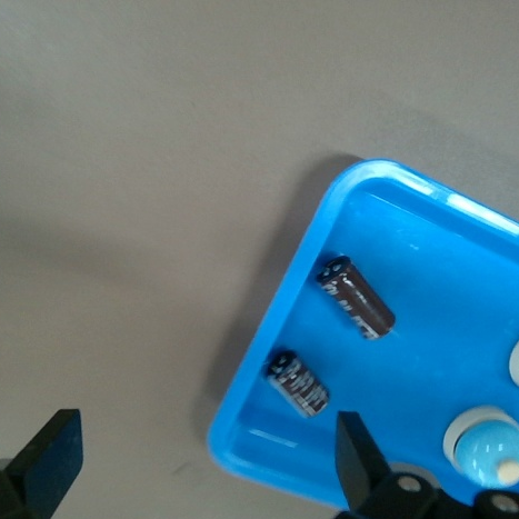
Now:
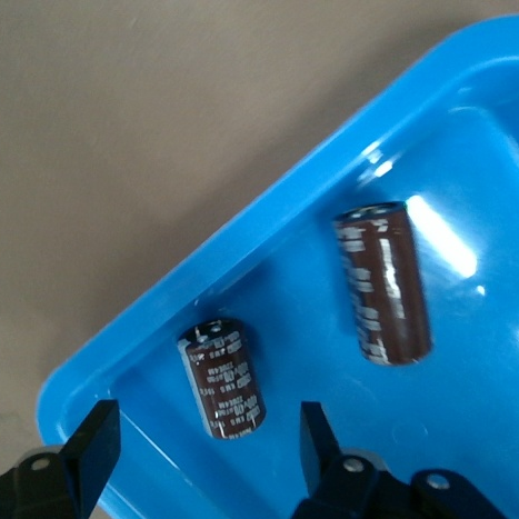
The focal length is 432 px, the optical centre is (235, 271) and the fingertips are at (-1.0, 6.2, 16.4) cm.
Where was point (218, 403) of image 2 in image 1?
[303, 399]
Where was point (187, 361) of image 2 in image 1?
[277, 386]
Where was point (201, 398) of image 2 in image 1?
[294, 400]
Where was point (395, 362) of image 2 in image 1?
[381, 334]
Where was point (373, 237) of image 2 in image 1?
[342, 284]
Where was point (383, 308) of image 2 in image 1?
[362, 313]
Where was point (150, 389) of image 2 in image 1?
[260, 410]
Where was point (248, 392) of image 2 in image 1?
[316, 385]
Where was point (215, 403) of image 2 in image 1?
[301, 400]
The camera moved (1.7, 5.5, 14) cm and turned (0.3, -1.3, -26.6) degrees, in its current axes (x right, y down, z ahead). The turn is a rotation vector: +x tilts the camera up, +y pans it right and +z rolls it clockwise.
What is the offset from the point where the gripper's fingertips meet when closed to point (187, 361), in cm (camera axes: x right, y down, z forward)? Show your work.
Match in image 1: (277, 386)
Lens distortion: small
Corrected for the turn = (277, 386) rotated by (-0.3, 1.3, 26.6) degrees = (230, 397)
Parallax in x = 230 - 187 = 43 px
Pixels from centre = 230 - 235 = -5 px
Depth = (focal length * move right - pixels from centre * move ahead) / parallax = (432 * 1.7 - (-5) * 14) / 43 = (734.4 - (-70)) / 43 = 804.4 / 43 = 18.7 cm
Right of the camera = (x - centre x) * depth / focal length = (187 - 235) * 18.7 / 432 = -2.1 cm
Down from the camera = (y - centre y) * depth / focal length = (361 - 271) * 18.7 / 432 = 3.9 cm
Offset = (right, down, depth) - fingertips = (-2.1, 3.9, 18.7) - (-1.0, 6.2, 16.4) = (-1.1, -2.3, 2.3) cm
Is that point where the fingertips would close? no
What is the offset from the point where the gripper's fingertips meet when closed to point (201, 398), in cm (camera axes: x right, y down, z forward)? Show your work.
Match in image 1: (294, 400)
Lens distortion: small
Corrected for the turn = (294, 400) rotated by (-0.3, 1.3, 26.6) degrees = (239, 418)
Parallax in x = 239 - 201 = 38 px
Pixels from centre = 239 - 235 = 4 px
Depth = (focal length * move right - pixels from centre * move ahead) / parallax = (432 * 1.7 - 4 * 14) / 38 = (734.4 - 56) / 38 = 678.4 / 38 = 17.9 cm
Right of the camera = (x - centre x) * depth / focal length = (201 - 235) * 17.9 / 432 = -1.4 cm
Down from the camera = (y - centre y) * depth / focal length = (398 - 271) * 17.9 / 432 = 5.3 cm
Offset = (right, down, depth) - fingertips = (-1.4, 5.3, 17.9) - (-1.0, 6.2, 16.4) = (-0.4, -0.9, 1.5) cm
Is that point where the fingertips would close? maybe
